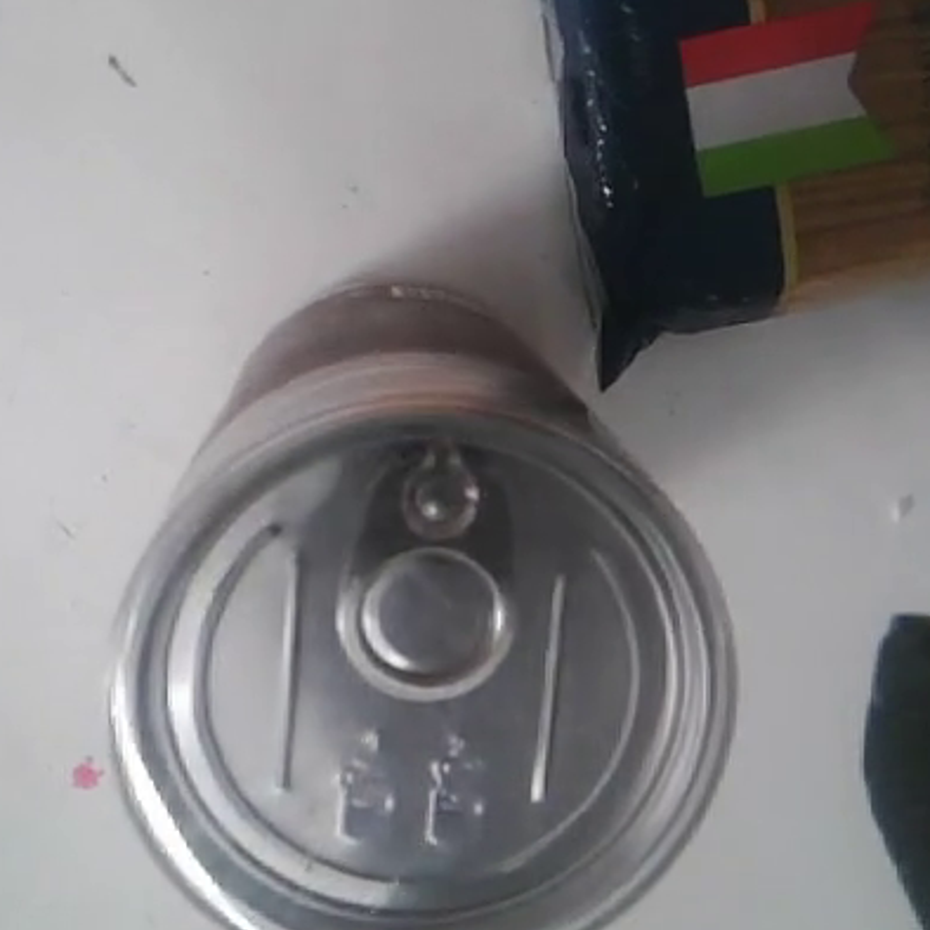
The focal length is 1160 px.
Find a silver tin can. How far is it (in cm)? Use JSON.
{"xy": [426, 678], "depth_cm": 14.0}
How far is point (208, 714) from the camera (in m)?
0.139
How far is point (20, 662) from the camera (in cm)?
26.1
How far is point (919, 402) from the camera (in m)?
0.260
